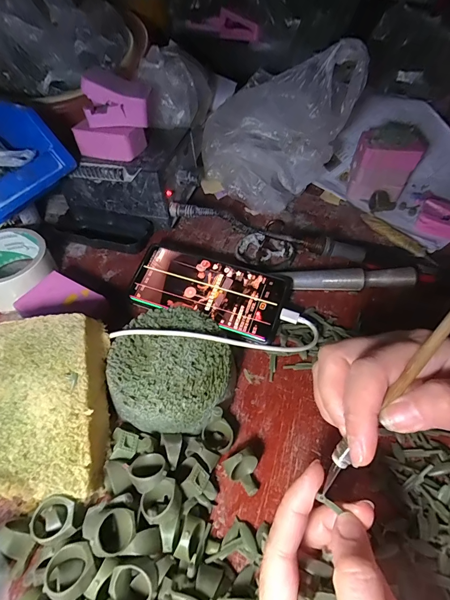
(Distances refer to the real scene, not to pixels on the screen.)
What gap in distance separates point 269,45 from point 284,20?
39 mm

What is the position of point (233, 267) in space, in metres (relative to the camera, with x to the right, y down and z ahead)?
(0.009, -0.035, 0.366)

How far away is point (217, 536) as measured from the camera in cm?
23.8

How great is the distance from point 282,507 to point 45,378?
0.181m

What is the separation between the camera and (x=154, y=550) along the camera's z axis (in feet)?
0.711

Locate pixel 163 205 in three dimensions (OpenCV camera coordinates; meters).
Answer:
(-0.072, -0.111, 0.401)

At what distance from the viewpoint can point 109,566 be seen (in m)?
0.205

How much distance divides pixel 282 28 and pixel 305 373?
0.455 m

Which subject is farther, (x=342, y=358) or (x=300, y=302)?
(x=300, y=302)

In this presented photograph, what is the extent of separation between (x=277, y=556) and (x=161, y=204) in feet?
1.137

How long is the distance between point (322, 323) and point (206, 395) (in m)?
0.152

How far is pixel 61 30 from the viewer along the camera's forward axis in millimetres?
427

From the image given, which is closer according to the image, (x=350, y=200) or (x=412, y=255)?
(x=412, y=255)

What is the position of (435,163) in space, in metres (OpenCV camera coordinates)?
(0.329, -0.213, 0.534)

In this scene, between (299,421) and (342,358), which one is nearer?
(342,358)

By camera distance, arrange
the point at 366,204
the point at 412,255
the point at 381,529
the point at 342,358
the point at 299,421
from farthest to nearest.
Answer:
the point at 366,204, the point at 412,255, the point at 299,421, the point at 381,529, the point at 342,358

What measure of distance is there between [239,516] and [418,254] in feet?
1.155

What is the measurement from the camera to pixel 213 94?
501mm

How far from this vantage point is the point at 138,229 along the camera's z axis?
1.400ft

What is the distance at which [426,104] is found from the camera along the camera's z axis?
1.787 feet

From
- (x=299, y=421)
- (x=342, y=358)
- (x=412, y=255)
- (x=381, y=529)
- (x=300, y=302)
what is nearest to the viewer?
(x=342, y=358)

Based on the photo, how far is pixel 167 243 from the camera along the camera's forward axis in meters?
0.439

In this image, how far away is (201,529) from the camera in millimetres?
231
